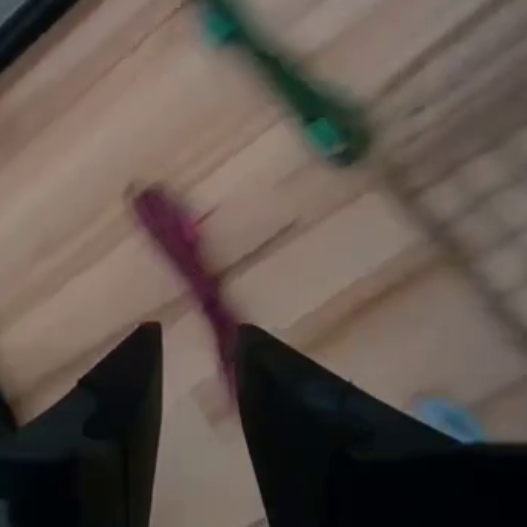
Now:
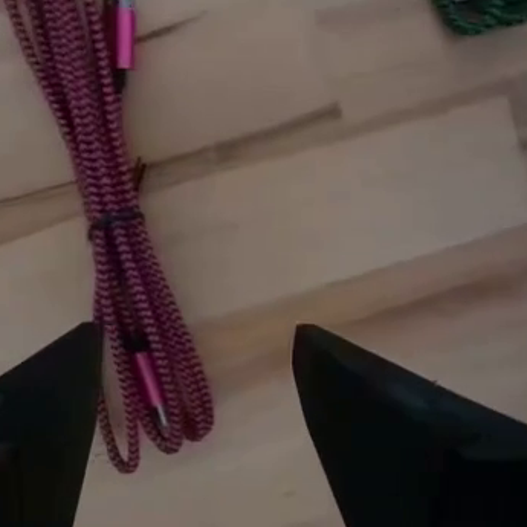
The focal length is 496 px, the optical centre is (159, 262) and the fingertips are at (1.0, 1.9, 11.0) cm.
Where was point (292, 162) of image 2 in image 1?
[285, 251]
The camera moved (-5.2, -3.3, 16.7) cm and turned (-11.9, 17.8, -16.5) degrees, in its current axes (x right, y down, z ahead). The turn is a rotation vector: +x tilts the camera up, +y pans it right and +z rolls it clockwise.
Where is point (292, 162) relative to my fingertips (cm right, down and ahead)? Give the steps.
Match in image 1: (285, 251)
Lens distortion: small
Corrected for the turn = (285, 251) rotated by (11.9, -17.8, 16.5) degrees = (144, 163)
Disparity in x = 144 - 292 = -148 px
Pixels from centre = 144 - 159 = -15 px
Depth = (focal length * move right - pixels from centre * move ahead) / disparity = (496 * (-5.2) - (-15) * 16.7) / (-148) = (-2579.2 - (-250.5)) / (-148) = -2328.7 / (-148) = 15.7 cm
Right of the camera = (x - centre x) * depth / focal length = (292 - 159) * 15.7 / 496 = 4.2 cm
Down from the camera = (y - centre y) * depth / focal length = (162 - 262) * 15.7 / 496 = -3.2 cm
Offset = (right, down, depth) - fingertips = (4.2, -3.2, 15.7) - (1.0, 1.9, 11.0) = (3.2, -5.1, 4.7) cm
Is that point where the fingertips would close? no
